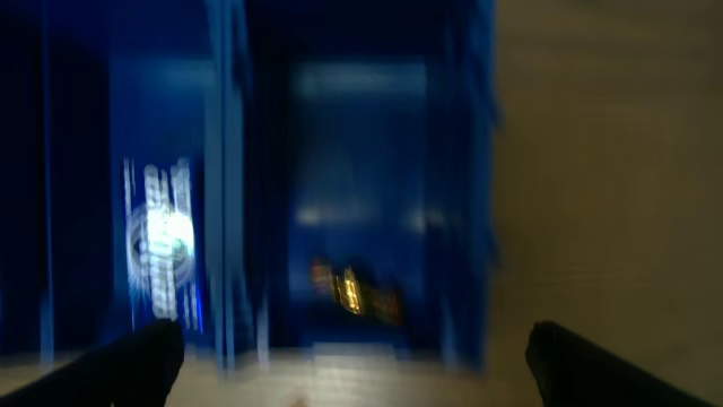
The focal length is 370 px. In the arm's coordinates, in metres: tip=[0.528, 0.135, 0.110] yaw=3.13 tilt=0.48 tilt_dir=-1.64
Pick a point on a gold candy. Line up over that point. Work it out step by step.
Gold candy: pixel (356, 288)
Spot straight below the gripper: (355, 255)
Gap right in the picture ≈ 0.001 m
Gap up in the picture ≈ -0.019 m
Picture right, in the arm's axes = (cos(yaw), sin(yaw)) = (cos(3.13), sin(3.13)) = (-1.000, 0.012)
Picture up, in the arm's axes = (-sin(yaw), cos(yaw)) = (-0.012, -1.000)
Move = gap right × picture right + gap up × picture up = 0.001 × (-1.000, 0.012) + (-0.019) × (-0.012, -1.000) = (-0.001, 0.019) m
Goal = tip + move = (0.528, 0.135) + (-0.001, 0.019) = (0.527, 0.154) m
Length of the move = √((-0.001)² + 0.019²) = 0.019 m
Lined up before the move (within 0.02 m)? 0.019 < 0.02, so yes
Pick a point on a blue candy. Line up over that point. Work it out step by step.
Blue candy: pixel (158, 249)
Spot straight below the gripper: (355, 255)
Gap right in the picture ≈ -0.090 m
Gap up in the picture ≈ 0.008 m
Picture right, in the arm's axes = (cos(yaw), sin(yaw)) = (cos(3.13), sin(3.13)) = (-1.000, 0.012)
Picture up, in the arm's axes = (-sin(yaw), cos(yaw)) = (-0.012, -1.000)
Move = gap right × picture right + gap up × picture up = -0.090 × (-1.000, 0.012) + 0.008 × (-0.012, -1.000) = (0.090, -0.009) m
Goal = tip + move = (0.528, 0.135) + (0.090, -0.009) = (0.618, 0.126) m
Length of the move = √(0.090² + (-0.009)²) = 0.090 m
Lined up before the move (within 0.02 m)? 0.090 ≥ 0.02, so no
